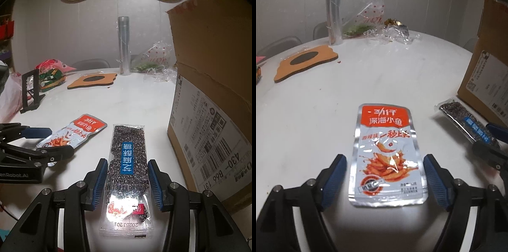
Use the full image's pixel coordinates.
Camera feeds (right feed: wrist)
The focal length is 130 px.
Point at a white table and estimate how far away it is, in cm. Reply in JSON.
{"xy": [311, 105], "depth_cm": 17.8}
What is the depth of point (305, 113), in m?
0.166
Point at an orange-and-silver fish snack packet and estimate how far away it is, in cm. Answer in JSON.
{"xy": [386, 158], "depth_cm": 12.3}
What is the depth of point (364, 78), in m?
0.227
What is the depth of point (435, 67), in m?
0.284
